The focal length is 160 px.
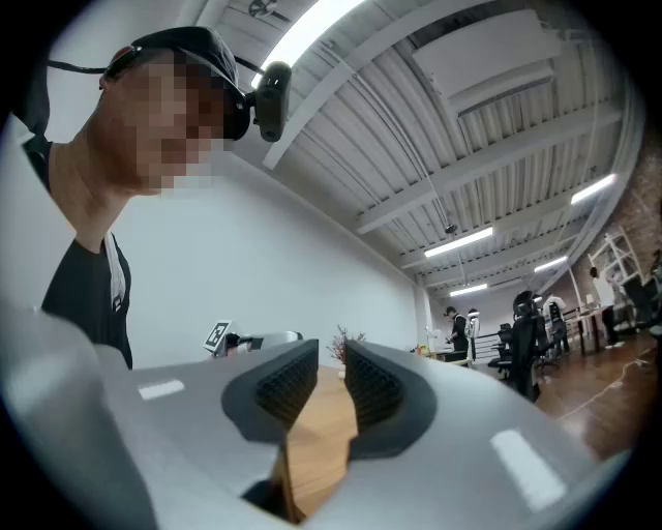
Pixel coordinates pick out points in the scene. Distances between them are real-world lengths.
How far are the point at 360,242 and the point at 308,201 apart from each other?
120.4cm

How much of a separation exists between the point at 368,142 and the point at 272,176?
128.9cm

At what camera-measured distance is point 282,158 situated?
1.861m

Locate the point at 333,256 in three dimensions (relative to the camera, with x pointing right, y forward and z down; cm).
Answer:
(1.0, 228.4, -11.5)

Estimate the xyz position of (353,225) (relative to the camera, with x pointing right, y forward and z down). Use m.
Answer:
(0.358, 2.680, -0.685)

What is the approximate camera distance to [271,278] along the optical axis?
155.9cm

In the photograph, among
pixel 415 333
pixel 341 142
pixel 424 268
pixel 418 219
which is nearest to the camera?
pixel 341 142

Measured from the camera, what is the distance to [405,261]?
144.06 inches

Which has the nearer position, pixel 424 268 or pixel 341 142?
pixel 341 142

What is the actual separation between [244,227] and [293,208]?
0.746 meters

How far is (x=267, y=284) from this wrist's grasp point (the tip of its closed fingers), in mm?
1559

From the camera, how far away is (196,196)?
3.894ft

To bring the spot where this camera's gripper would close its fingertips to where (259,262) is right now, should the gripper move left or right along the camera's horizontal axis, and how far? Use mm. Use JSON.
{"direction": "left", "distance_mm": 751}

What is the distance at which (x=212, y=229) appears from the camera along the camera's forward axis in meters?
1.259

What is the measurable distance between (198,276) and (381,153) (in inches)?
95.98

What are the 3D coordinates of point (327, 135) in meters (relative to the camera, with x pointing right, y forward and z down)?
(-0.067, 1.567, -1.562)

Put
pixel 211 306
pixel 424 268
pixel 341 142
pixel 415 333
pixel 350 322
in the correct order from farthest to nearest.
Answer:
pixel 424 268 → pixel 415 333 → pixel 350 322 → pixel 341 142 → pixel 211 306

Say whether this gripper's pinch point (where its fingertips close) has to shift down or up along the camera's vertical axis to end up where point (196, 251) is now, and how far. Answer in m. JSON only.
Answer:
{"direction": "up", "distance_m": 0.169}

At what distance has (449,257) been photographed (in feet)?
11.919

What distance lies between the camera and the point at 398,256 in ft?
12.457

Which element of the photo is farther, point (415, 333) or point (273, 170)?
point (415, 333)

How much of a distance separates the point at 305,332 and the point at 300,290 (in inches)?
19.06

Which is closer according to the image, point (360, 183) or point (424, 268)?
point (360, 183)

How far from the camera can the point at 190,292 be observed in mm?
1020

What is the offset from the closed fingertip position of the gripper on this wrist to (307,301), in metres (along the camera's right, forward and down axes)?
(-0.288, 1.675, 0.390)

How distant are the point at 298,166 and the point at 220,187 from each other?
1.089 meters

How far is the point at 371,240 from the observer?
3.018 m
